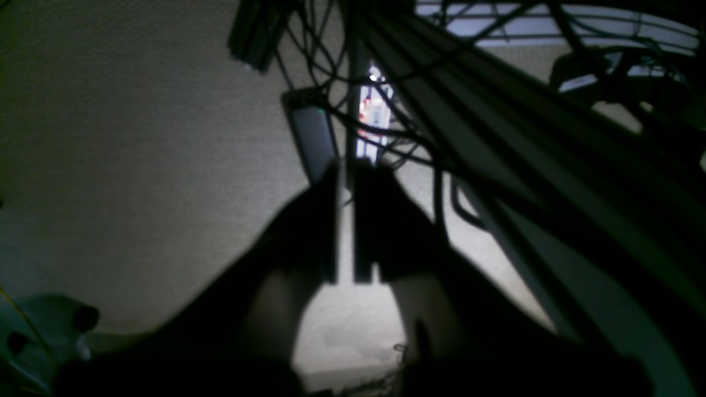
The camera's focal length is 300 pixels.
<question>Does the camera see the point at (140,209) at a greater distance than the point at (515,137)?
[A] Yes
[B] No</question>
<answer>A</answer>
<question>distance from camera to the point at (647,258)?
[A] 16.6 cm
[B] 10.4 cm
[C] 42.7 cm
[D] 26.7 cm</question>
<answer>B</answer>
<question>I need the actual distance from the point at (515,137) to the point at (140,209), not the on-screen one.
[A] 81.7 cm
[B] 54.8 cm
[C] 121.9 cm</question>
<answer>A</answer>
